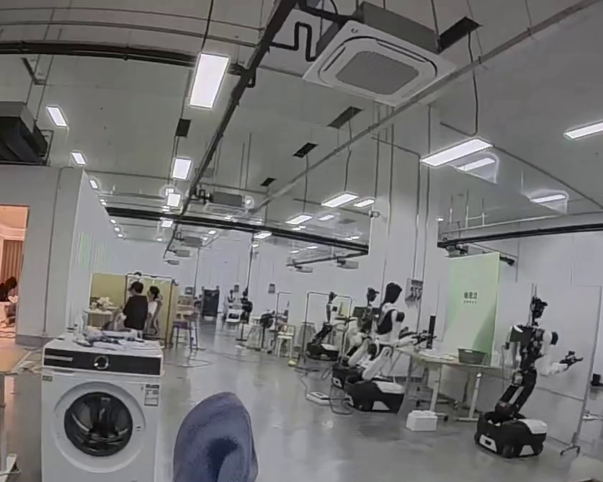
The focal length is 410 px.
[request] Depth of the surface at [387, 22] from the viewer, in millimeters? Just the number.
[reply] 3110
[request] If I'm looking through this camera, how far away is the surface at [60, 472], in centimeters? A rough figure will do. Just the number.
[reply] 152
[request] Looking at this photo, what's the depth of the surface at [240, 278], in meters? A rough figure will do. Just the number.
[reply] 8.19
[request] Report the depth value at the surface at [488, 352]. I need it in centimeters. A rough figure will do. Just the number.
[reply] 463
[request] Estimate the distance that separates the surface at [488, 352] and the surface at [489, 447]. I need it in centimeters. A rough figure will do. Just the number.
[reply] 144
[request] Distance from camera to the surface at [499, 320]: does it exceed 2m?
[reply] yes
